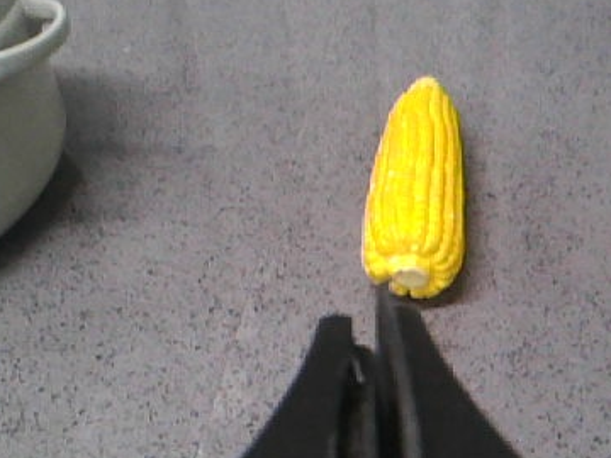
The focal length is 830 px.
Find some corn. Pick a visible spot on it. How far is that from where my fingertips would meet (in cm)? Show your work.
Where the fingertips would meet: at (377, 377), depth ≈ 11.7 cm
Corn: at (413, 243), depth ≈ 39.9 cm
Forward = object depth − fingertip depth = 39.9 − 11.7 = 28.2 cm
Right of the fingertips ≈ 2.4 cm
Down from the fingertips ≈ 1.4 cm
Total distance = √(forward² + right² + down²) = √(28.2² + 2.4² + 1.4²) = 28.3 cm
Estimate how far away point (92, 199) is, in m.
0.50
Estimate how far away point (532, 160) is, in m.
0.51
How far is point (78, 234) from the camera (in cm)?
47.5
